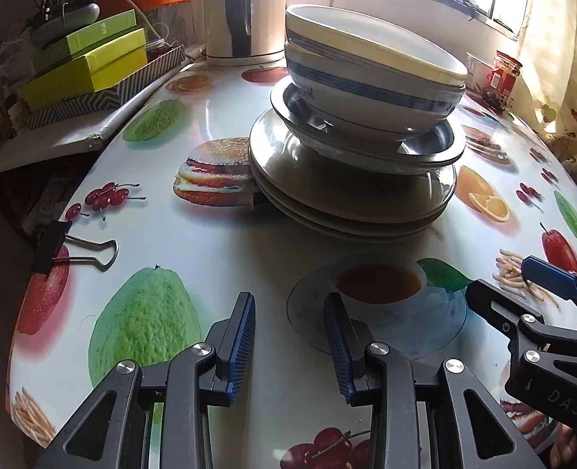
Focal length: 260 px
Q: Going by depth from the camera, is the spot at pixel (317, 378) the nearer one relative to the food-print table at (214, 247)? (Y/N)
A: Y
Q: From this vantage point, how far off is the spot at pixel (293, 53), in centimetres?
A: around 10 centimetres
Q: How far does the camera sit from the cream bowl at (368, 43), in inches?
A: around 3 inches
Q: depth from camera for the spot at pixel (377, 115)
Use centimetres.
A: around 11 centimetres
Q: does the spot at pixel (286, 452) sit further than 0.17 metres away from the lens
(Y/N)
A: N
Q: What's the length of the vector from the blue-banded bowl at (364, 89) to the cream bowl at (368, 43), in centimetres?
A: around 2 centimetres
